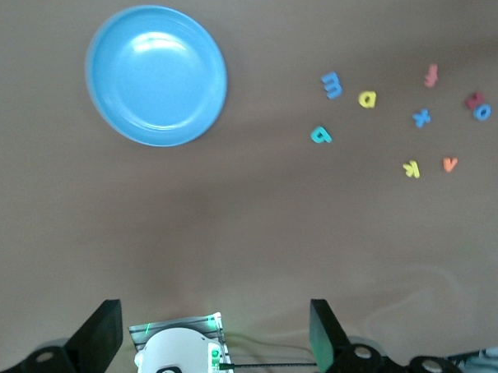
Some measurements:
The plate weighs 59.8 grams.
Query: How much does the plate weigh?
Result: The plate weighs 59.8 grams.
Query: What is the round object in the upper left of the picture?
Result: A blue plate
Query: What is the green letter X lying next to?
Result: The X is blue, not green
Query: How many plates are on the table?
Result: Just one
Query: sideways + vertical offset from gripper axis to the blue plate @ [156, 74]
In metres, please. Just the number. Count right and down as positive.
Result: -0.112, -0.203
